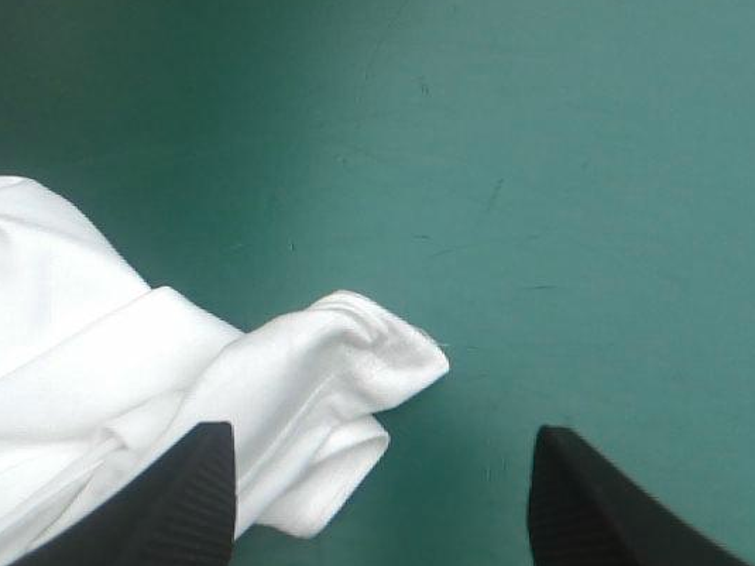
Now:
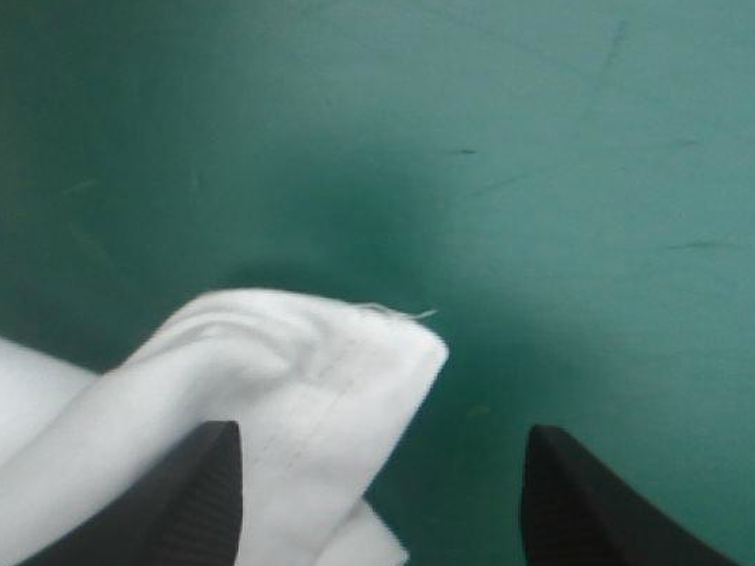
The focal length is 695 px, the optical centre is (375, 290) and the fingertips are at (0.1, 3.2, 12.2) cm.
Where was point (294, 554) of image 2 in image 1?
[332, 418]
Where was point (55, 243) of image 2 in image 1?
[221, 273]
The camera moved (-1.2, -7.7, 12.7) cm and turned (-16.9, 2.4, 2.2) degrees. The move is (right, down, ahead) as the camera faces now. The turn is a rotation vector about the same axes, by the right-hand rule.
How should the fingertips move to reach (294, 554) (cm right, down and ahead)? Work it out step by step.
Match in image 1: (332, 418)
Lens distortion: small
With the camera's turn undone = (332, 418) rotated by (16.9, -2.4, -2.2) degrees = (304, 213)
Parallax in y = 213 - 554 = -341 px
Pixels from centre = 213 - 290 = -77 px
Depth = (focal length × move down - pixels from centre × move ahead) / parallax = (695 × (-7.7) - (-77) × 12.7) / (-341) = (-5351.5 - (-977.9)) / (-341) = -4373.6 / (-341) = 12.8 cm
Right of the camera = (x - centre x) × depth / focal length = (294 - 375) × 12.8 / 695 = -1.5 cm
Down from the camera = (y - centre y) × depth / focal length = (554 - 290) × 12.8 / 695 = 4.9 cm
From the fingertips = (right, down, depth) - fingertips = (-1.5, 4.9, 12.8) - (0.1, 3.2, 12.2) = (-1.6, 1.7, 0.6) cm
If I closed now, would that point be between the fingertips? maybe
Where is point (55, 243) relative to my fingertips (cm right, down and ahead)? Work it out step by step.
Match in image 1: (221, 273)
Lens distortion: small
With the camera's turn undone = (221, 273) rotated by (16.9, -2.4, -2.2) degrees = (176, 66)
Parallax in y = 66 - 243 = -177 px
Pixels from centre = 66 - 290 = -224 px
Depth = (focal length × move down - pixels from centre × move ahead) / parallax = (695 × (-7.7) - (-224) × 12.7) / (-177) = (-5351.5 - (-2844.8)) / (-177) = -2506.7 / (-177) = 14.2 cm
Right of the camera = (x - centre x) × depth / focal length = (55 - 375) × 14.2 / 695 = -6.5 cm
Down from the camera = (y - centre y) × depth / focal length = (243 - 290) × 14.2 / 695 = -1.0 cm
From the fingertips = (right, down, depth) - fingertips = (-6.5, -1.0, 14.2) - (0.1, 3.2, 12.2) = (-6.6, -4.2, 2.0) cm
If I closed now, would that point be between the fingertips? no
